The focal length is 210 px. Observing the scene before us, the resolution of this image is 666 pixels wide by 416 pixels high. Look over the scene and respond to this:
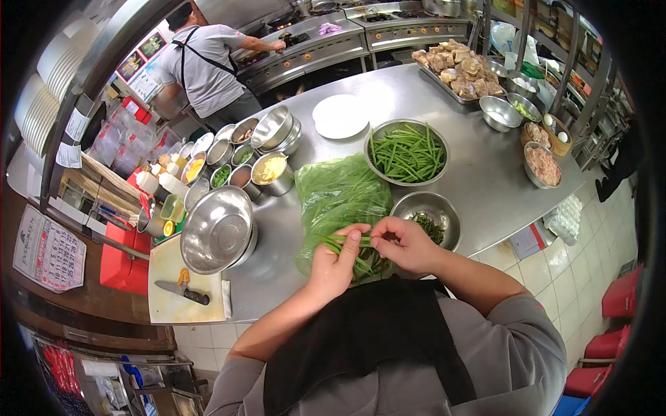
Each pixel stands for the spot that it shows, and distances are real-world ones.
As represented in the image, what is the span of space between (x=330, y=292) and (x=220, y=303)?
417mm

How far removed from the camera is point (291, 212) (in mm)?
704

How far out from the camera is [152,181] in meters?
0.67

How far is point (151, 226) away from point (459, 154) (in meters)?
1.23

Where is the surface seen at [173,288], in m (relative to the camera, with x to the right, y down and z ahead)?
(-0.552, 0.276, 0.595)

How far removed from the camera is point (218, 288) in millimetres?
559

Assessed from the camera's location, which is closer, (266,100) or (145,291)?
(145,291)

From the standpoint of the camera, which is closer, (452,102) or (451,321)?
(451,321)

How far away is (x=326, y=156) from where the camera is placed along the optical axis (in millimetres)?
685

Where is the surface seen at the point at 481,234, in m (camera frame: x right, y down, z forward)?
(0.408, 0.057, 0.444)

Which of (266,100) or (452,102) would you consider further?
(266,100)

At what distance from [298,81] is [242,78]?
55.9 centimetres

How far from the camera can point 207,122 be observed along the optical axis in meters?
1.21

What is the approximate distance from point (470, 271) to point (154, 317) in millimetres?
1008

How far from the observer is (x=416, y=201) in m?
0.49

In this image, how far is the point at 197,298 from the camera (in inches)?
20.94

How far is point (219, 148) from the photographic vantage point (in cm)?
73.9

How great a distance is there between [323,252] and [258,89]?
1.79 m

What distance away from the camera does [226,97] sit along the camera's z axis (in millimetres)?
1073

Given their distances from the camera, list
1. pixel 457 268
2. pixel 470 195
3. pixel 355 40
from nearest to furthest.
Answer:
pixel 457 268 → pixel 470 195 → pixel 355 40

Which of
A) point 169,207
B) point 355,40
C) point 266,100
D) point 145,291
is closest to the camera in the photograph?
point 145,291

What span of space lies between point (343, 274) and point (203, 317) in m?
0.52

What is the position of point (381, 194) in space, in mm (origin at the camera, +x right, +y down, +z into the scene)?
(137, -44, 505)
